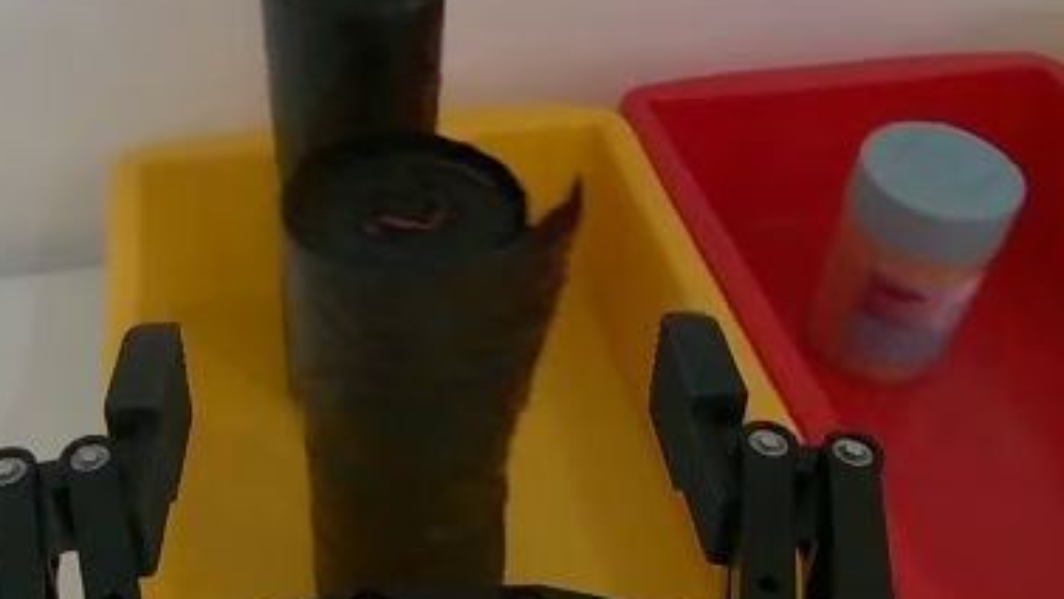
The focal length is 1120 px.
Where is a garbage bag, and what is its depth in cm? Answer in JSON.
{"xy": [419, 348], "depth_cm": 20.8}
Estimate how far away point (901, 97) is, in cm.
43.5
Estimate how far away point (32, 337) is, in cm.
41.6
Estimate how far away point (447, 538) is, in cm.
25.5
